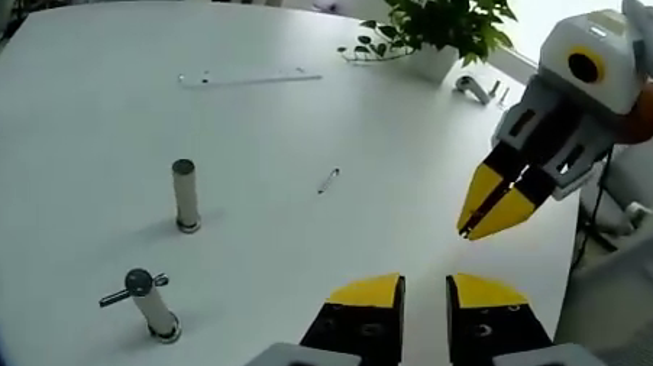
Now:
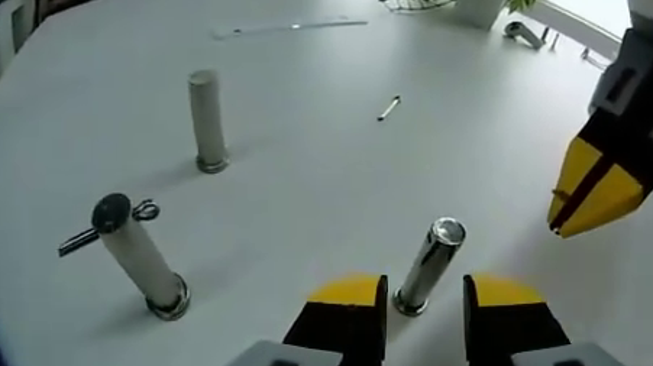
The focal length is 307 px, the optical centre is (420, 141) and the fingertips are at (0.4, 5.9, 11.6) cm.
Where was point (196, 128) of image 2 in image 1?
[177, 197]
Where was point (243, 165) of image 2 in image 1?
[215, 228]
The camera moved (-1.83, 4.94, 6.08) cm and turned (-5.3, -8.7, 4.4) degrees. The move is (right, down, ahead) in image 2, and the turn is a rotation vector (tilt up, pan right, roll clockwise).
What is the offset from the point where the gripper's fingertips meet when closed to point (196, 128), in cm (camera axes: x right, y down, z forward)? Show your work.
In image 1: (177, 197)
Lens distortion: too large to triangulate
Depth: about 15.2 cm
Right of the camera: about -13.8 cm
Down from the camera: about -0.9 cm
From the fingertips = (right, down, depth) - fingertips = (-13.8, -0.9, 15.2) - (0.4, 5.9, 11.6) = (-14.2, -6.8, 3.6) cm
Would closing now pinch that exact spot? no
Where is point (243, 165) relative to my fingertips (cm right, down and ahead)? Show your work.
In image 1: (215, 228)
Lens distortion: too large to triangulate
Depth: about 18.5 cm
Right of the camera: about -12.1 cm
Down from the camera: about 1.6 cm
From the fingertips = (right, down, depth) - fingertips = (-12.1, 1.6, 18.5) - (0.4, 5.9, 11.6) = (-12.5, -4.3, 6.9) cm
Would closing now pinch that exact spot? no
